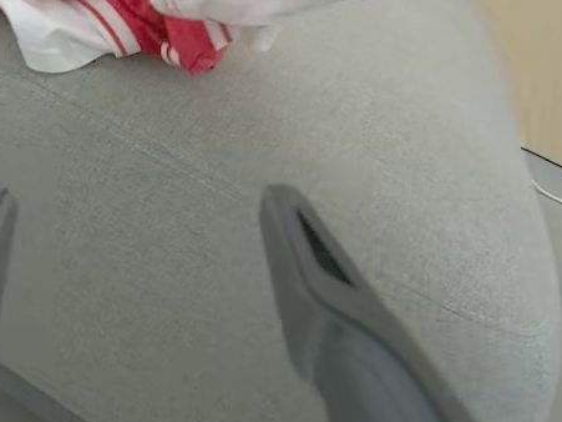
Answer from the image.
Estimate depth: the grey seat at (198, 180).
38.2cm
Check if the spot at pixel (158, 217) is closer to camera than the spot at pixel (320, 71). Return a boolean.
true
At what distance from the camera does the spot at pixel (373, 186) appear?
42.1cm
